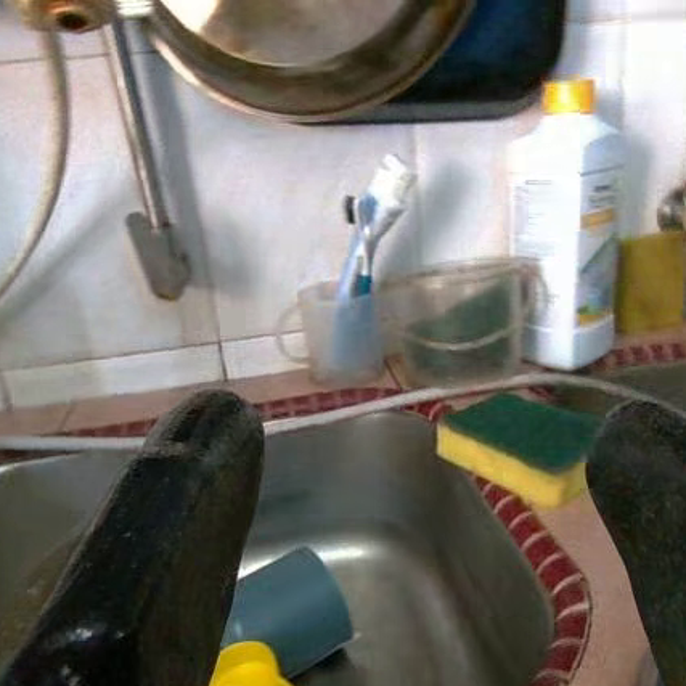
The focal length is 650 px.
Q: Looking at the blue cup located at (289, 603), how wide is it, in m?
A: Somewhere near 0.072 m.
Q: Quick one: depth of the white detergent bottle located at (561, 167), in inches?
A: Looks like 19.0 in.
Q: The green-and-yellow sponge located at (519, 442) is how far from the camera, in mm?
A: Close to 385 mm.
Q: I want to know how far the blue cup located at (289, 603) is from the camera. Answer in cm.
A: Looks like 43.4 cm.
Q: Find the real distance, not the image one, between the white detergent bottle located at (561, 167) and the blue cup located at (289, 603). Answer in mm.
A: 369 mm
